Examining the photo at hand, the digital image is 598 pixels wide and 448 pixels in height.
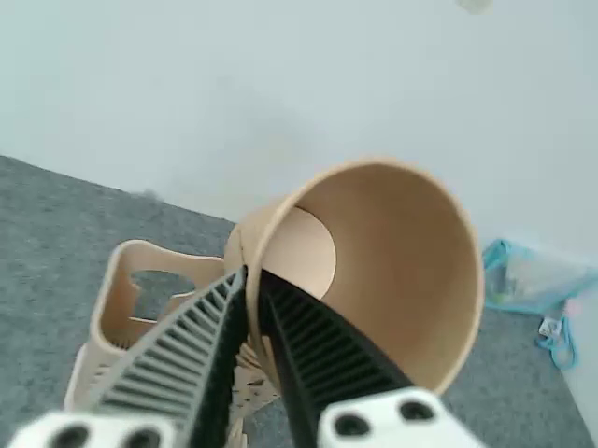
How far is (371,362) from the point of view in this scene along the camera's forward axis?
90mm

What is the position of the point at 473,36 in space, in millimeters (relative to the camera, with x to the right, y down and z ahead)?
(179, -192, 431)

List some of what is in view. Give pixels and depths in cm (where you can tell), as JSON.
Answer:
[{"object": "wall", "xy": [188, 93], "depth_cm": 43.1}, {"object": "paper cup", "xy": [402, 271]}]

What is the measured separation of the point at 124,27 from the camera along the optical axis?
0.383 meters

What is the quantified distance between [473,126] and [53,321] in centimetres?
48.7

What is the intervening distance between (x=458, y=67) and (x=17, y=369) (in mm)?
501

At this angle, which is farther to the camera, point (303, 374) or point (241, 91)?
point (241, 91)

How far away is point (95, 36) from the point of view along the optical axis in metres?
0.386

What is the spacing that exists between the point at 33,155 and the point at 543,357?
0.785m

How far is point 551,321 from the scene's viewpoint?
0.723m

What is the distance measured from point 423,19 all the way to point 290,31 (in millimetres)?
132

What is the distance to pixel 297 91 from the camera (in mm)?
445

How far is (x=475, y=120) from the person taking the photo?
1.624 ft

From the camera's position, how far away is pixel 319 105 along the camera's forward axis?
0.459 metres

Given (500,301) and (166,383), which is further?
(500,301)

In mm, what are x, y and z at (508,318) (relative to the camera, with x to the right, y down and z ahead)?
(356, 158, 714)

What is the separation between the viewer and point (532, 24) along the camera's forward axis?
16.92 inches

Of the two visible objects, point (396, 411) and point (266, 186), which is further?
point (266, 186)
